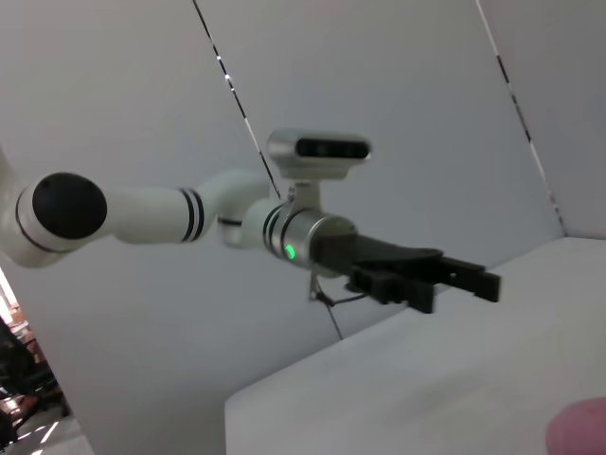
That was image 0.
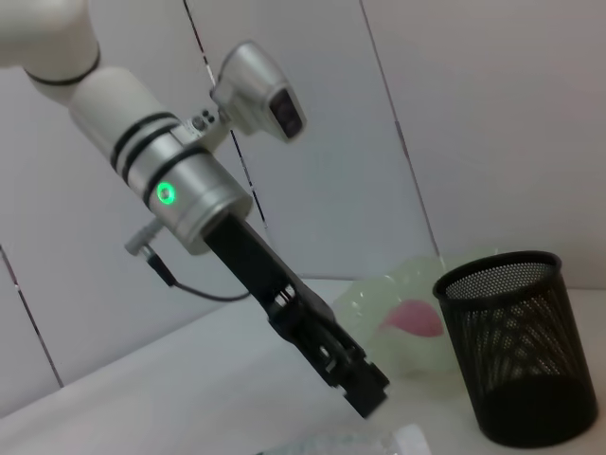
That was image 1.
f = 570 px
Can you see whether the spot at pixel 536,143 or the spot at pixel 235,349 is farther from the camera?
spot at pixel 235,349
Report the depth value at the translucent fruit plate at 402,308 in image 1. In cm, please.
53.4
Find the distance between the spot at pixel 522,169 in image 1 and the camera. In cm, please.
58.4
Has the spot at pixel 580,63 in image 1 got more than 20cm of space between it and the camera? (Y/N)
Y.
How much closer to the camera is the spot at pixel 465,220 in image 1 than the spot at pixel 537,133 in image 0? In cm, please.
23.2
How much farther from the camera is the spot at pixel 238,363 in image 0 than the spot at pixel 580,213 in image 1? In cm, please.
32.3
